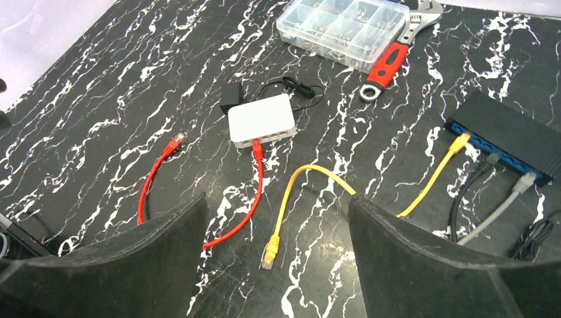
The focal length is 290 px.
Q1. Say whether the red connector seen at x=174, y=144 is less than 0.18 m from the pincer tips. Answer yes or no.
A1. No

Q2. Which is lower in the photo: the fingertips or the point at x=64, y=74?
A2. The fingertips

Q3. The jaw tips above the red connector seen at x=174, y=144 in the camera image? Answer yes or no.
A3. No

